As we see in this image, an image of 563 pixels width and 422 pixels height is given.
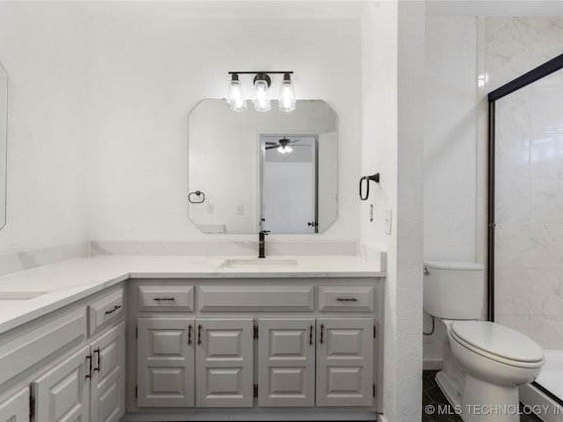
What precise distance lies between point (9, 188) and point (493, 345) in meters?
2.53

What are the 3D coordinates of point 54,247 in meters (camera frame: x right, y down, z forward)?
(-1.34, 0.21, 2.03)

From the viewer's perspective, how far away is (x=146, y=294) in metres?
1.80

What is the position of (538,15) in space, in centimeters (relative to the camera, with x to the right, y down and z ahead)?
(178, -135, 231)

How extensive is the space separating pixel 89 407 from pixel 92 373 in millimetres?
137

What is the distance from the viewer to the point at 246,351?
5.93 feet

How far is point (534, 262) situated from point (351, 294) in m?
1.49

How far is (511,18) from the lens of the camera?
2327 millimetres

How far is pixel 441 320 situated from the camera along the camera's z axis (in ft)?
7.53

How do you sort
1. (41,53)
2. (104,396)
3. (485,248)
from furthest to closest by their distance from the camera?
(485,248), (41,53), (104,396)

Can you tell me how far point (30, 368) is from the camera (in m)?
1.18

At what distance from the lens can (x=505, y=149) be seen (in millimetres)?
2327

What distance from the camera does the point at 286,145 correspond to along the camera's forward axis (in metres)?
2.37

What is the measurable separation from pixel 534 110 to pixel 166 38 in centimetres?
260

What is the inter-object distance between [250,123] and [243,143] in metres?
0.15

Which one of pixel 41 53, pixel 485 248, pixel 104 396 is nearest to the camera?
pixel 104 396

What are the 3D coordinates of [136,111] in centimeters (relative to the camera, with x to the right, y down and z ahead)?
(-100, -69, 237)

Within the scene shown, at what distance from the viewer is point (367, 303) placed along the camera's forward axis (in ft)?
5.93

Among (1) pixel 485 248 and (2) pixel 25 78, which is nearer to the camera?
(2) pixel 25 78

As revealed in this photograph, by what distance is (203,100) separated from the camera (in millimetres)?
2381

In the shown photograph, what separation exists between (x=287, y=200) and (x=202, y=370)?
1.17 m

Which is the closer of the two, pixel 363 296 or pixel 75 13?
pixel 363 296

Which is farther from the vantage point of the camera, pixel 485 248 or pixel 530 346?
pixel 485 248
